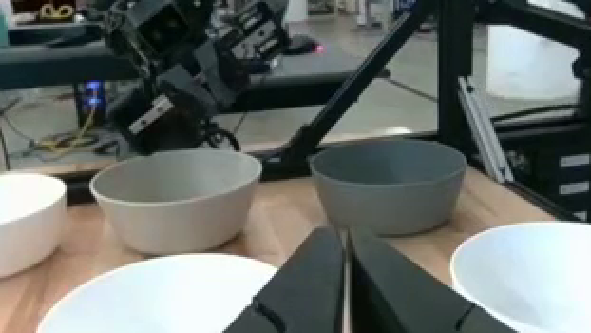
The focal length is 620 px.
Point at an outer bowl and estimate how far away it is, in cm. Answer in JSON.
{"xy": [181, 217], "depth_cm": 51.6}
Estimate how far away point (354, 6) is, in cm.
414.3
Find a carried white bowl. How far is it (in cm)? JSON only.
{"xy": [0, 242], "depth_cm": 49.5}
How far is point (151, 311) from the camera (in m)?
0.393
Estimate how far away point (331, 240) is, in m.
0.098
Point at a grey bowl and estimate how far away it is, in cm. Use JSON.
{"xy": [409, 166], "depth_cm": 65.6}
